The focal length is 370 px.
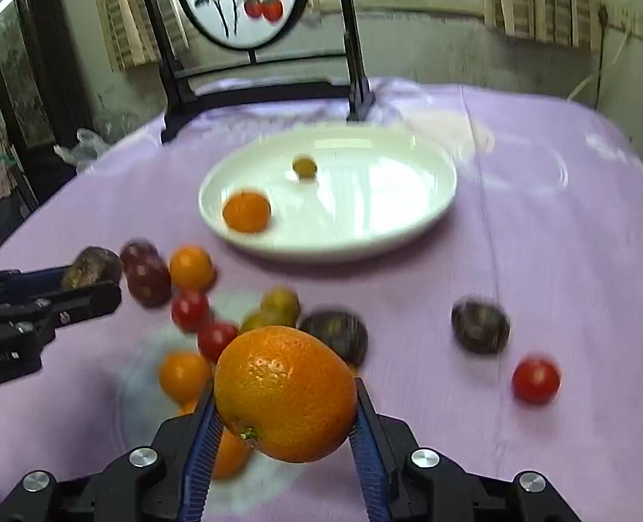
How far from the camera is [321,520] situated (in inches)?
6.16

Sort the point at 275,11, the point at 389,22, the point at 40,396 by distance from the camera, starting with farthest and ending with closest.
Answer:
the point at 389,22
the point at 275,11
the point at 40,396

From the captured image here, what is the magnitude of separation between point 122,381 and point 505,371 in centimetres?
27.0

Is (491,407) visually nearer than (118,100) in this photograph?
Yes

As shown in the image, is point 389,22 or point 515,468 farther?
point 389,22

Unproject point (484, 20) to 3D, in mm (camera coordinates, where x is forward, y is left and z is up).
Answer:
(768, -449, 651)

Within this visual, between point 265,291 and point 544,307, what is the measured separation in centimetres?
21.7

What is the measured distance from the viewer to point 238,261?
320 millimetres

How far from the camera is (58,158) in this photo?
1.36 m

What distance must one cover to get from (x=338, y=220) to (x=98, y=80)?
163.0cm

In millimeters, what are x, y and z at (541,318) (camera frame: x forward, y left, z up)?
(233, -161, -38)

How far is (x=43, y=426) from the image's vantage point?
0.673ft

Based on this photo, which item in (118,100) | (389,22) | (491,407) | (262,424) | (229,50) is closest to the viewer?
(262,424)

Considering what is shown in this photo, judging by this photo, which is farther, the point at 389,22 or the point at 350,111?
the point at 389,22

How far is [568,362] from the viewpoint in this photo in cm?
20.2

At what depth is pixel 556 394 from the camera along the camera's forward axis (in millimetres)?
188

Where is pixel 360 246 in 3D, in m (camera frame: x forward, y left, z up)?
(0.266, -0.028, 0.010)

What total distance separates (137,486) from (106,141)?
5.750 feet

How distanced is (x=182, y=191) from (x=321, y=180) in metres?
0.18

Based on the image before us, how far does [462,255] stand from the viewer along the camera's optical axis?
294 mm

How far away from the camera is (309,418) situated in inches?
3.43

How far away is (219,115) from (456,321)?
0.60m

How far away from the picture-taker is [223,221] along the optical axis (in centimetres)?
33.3
